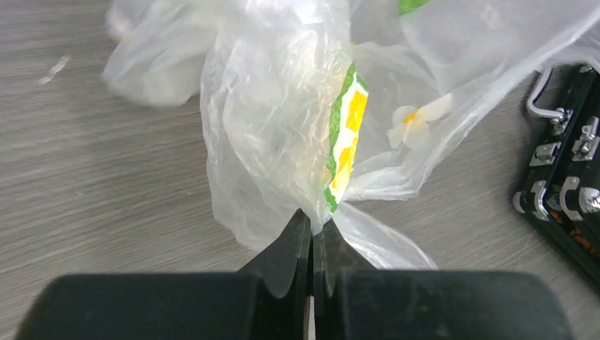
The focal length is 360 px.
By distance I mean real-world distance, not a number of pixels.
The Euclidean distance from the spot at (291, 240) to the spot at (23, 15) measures 24.2cm.
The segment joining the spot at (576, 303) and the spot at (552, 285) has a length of 4.2cm.
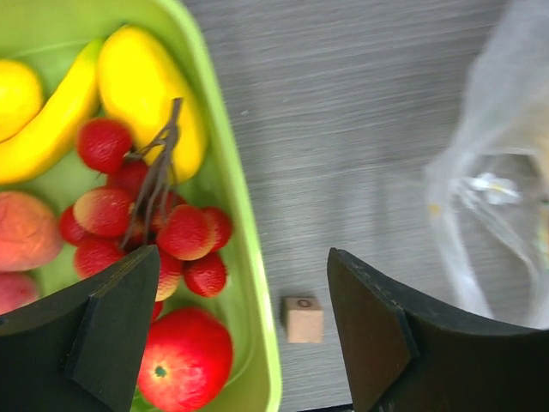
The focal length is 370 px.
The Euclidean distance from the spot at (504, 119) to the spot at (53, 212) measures 40.3cm.
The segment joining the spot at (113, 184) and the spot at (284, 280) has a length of 17.0cm.
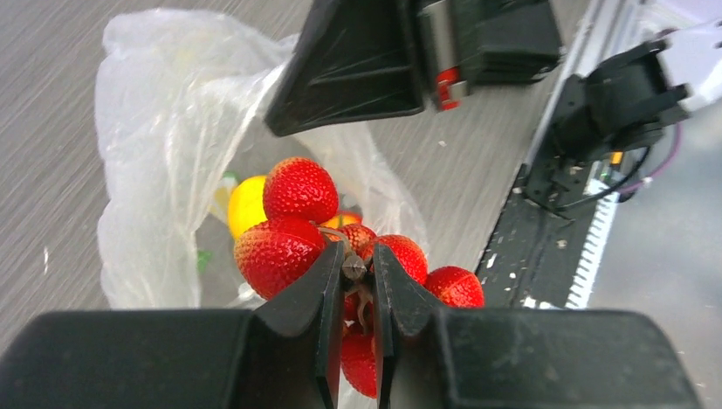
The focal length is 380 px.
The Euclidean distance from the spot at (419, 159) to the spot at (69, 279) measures 37.1cm.
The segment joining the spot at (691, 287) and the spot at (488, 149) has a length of 29.8cm.
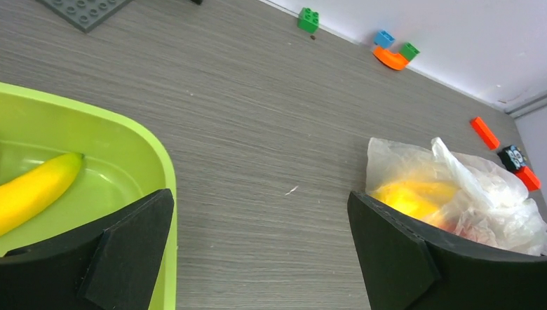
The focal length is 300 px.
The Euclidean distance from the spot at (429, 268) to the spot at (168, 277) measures 18.8cm.
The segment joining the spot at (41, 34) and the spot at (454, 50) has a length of 71.8cm.
